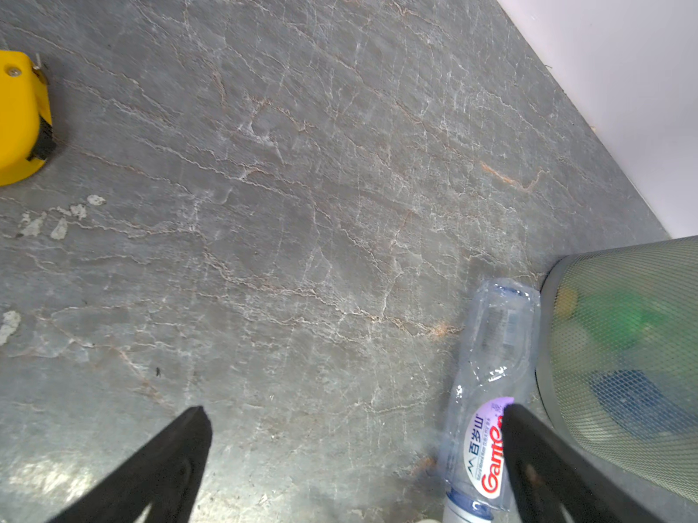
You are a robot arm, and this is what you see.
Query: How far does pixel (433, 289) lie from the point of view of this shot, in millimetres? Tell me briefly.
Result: From the viewpoint of this photo, pixel (433, 289) is 261 millimetres away.
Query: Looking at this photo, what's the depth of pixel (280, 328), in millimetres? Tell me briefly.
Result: From the lens, pixel (280, 328) is about 198 millimetres away.
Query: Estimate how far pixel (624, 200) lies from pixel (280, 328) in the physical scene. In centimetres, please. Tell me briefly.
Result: The Euclidean distance from pixel (280, 328) to pixel (624, 200) measures 54.2 centimetres.
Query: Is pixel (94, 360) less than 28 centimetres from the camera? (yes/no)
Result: yes
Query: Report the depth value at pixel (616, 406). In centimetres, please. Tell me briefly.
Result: The distance from the camera to pixel (616, 406) is 25.4 centimetres.
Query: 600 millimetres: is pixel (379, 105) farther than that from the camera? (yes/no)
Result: no
